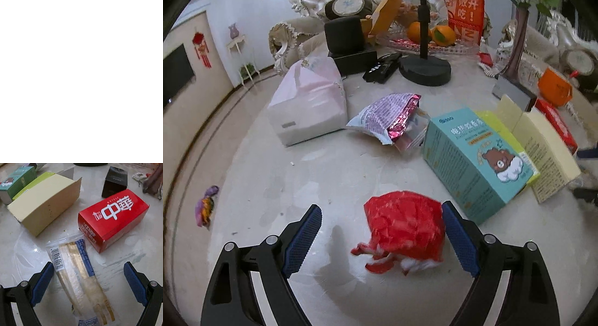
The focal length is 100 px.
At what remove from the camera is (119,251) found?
13.1 centimetres

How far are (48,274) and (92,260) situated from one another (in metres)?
0.056

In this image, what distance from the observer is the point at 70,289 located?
10.5cm

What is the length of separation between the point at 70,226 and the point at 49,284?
0.085 metres

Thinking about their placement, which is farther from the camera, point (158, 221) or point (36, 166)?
point (36, 166)

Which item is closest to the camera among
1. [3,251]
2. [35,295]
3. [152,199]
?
[35,295]

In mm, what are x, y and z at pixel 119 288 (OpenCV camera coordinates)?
(45, 56, 111)

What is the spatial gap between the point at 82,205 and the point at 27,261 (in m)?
0.122

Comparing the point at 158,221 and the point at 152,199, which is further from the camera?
the point at 152,199

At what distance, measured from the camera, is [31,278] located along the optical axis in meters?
0.081

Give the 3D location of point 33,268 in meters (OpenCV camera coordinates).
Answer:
(-0.062, 0.032, 0.120)

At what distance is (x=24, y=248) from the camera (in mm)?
129

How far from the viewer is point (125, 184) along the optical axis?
135 mm

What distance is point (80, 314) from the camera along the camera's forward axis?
0.096m

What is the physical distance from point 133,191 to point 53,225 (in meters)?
0.188

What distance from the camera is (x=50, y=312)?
0.098 metres

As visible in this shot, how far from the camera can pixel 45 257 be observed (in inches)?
4.94

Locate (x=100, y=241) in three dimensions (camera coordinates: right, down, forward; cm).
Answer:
(2.0, -0.3, 10.6)

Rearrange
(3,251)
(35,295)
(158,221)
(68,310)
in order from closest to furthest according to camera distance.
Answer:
(35,295) < (68,310) < (3,251) < (158,221)

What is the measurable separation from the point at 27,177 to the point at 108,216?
177mm

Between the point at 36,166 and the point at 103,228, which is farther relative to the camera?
the point at 36,166

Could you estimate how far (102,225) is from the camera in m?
0.106

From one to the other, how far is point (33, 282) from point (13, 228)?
11.4 centimetres
